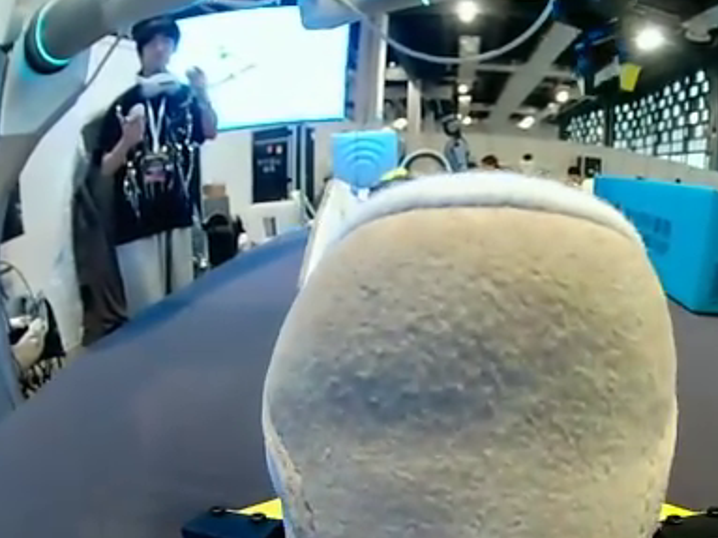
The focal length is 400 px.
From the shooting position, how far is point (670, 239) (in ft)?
1.201

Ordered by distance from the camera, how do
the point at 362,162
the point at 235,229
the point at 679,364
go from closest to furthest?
the point at 679,364, the point at 362,162, the point at 235,229

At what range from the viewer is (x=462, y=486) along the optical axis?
0.046 meters

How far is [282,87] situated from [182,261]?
35.65 inches

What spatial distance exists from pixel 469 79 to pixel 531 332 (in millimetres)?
7473

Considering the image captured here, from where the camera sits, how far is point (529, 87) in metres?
6.259

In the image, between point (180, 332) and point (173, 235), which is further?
point (173, 235)

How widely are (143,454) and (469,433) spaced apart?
0.207 m

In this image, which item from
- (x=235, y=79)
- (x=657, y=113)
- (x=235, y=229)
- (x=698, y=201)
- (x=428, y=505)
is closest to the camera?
(x=428, y=505)

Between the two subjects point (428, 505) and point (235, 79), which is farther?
point (235, 79)

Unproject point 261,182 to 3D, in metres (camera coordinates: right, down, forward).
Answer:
(-1.283, -1.121, 4.913)

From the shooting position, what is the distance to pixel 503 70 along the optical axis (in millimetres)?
6306

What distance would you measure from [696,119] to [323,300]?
7.466 meters

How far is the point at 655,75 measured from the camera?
17.055 feet

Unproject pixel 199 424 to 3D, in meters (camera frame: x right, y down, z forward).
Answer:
(-0.099, 0.084, 0.208)

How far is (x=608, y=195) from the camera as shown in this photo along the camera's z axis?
0.558 metres

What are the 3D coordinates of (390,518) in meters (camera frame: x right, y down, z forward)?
(0.003, 0.035, 0.048)

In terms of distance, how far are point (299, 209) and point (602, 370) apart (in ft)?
14.275

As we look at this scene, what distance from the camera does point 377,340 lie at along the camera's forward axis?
0.054m

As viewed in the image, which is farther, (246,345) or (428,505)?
(246,345)

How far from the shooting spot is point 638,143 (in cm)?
558.3

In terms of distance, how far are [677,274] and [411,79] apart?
6990 millimetres

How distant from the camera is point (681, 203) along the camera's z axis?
13.46 inches
